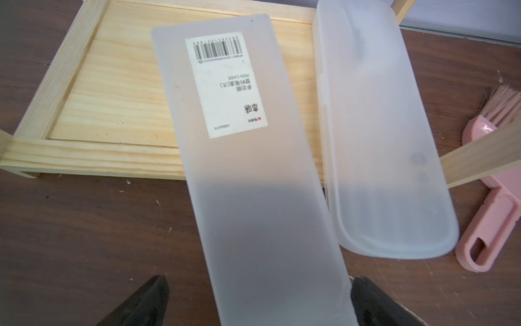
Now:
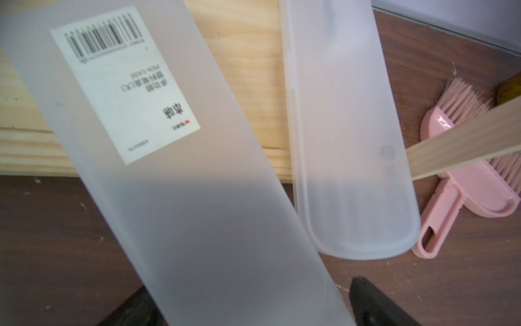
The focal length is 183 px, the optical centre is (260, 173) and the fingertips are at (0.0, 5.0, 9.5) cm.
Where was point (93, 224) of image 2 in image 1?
[164, 217]
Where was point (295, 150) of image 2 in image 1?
[327, 156]
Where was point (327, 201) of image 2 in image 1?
[358, 203]
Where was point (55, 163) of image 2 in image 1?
[146, 167]
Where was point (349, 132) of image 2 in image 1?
[379, 140]
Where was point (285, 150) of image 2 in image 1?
[318, 157]
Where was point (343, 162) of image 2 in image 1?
[373, 167]
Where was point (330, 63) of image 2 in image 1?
[359, 81]
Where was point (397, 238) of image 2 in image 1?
[432, 242]
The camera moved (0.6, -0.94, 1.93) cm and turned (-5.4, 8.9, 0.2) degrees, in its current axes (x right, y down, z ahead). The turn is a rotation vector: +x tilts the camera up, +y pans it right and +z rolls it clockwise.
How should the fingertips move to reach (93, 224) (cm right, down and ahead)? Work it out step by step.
Match in image 1: (164, 217)
Lens distortion: small
Without the rotation = (164, 217) rotated by (5.4, -8.9, -0.2) degrees = (127, 203)
Shift in x = 127 - 93 = 34 px
Pixels from centre = 127 - 260 = -133 px
Depth = (focal length × move right - pixels from centre × move ahead) / shift = (183 × 0.6 - (-133) × 1.93) / 34 = (109.8 - (-256.69)) / 34 = 366.49 / 34 = 10.8 cm
Right of the camera ≈ -9.9 cm
Down from the camera ≈ 2.8 cm
Offset = (right, down, depth) - fingertips = (-9.9, 2.8, 10.8) - (0.0, 5.0, 9.5) = (-9.9, -2.2, 1.3) cm
Between the fingers? no
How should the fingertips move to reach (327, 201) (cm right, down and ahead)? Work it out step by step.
Match in image 1: (358, 203)
Lens distortion: small
Without the rotation = (358, 203) rotated by (5.4, -8.9, -0.2) degrees = (323, 184)
Shift in y = 184 - 201 = -17 px
Pixels from centre = 184 - 173 = 11 px
Depth = (focal length × move down - pixels from centre × move ahead) / shift = (183 × (-0.94) - 11 × 1.93) / (-17) = (-172.02 - 21.23) / (-17) = -193.25 / (-17) = 11.4 cm
Right of the camera = (x - centre x) × depth / focal length = (327 - 260) × 11.4 / 183 = 4.2 cm
Down from the camera = (y - centre y) × depth / focal length = (201 - 173) × 11.4 / 183 = 1.7 cm
Offset = (right, down, depth) - fingertips = (4.2, 1.7, 11.4) - (0.0, 5.0, 9.5) = (4.2, -3.3, 1.9) cm
Between the fingers? no
